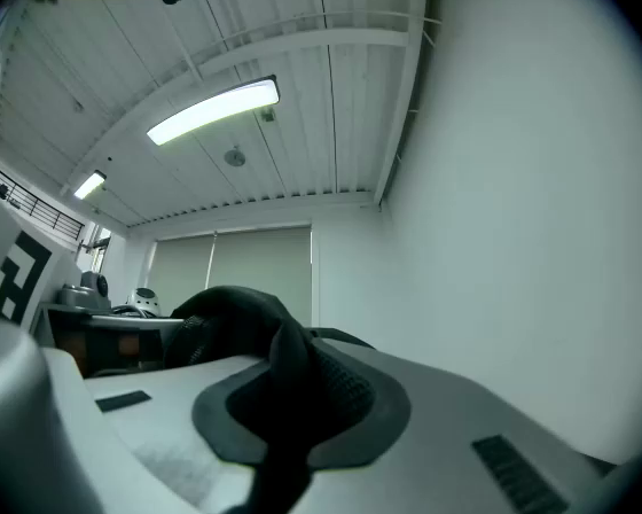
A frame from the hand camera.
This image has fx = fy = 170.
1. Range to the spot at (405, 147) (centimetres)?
145
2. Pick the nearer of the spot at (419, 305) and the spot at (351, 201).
spot at (419, 305)
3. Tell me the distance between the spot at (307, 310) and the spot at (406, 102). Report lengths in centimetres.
230
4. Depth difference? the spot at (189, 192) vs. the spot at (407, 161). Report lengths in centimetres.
58
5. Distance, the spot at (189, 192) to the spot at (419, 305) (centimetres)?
316
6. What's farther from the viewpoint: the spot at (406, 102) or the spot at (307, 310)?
spot at (307, 310)
